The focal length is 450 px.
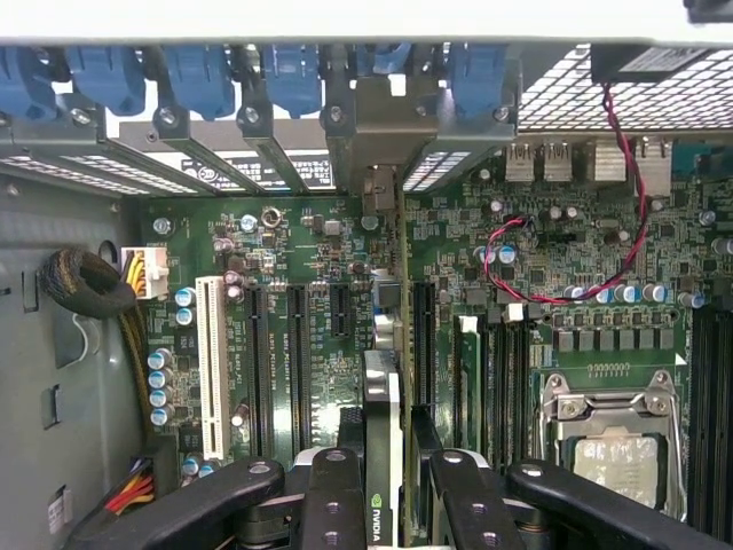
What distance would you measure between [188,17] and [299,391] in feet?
0.598

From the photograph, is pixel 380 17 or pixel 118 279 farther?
pixel 118 279

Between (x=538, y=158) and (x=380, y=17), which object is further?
(x=538, y=158)

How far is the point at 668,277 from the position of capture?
0.227 m

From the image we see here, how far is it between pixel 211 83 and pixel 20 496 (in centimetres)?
14.7

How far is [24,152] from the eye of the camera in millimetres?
116

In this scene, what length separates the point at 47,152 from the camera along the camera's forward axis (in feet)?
0.381

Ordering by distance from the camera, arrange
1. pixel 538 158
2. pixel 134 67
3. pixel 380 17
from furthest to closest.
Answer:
pixel 538 158 > pixel 134 67 > pixel 380 17

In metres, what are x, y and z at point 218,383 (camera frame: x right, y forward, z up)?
(-0.069, 0.212, -0.048)

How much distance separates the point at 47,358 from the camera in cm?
16.0

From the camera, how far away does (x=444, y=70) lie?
10.5 centimetres

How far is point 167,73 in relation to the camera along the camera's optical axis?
0.339 feet

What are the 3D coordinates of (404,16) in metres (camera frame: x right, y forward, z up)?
(0.006, 0.068, 0.040)

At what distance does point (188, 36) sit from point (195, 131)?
0.047 meters

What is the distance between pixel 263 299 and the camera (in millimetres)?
219

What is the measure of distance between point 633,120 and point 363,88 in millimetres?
122

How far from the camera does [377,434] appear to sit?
0.426 feet

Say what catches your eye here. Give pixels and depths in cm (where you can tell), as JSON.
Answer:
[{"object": "motherboard", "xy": [574, 230], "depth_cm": 22.1}, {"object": "gpu", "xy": [383, 395]}]
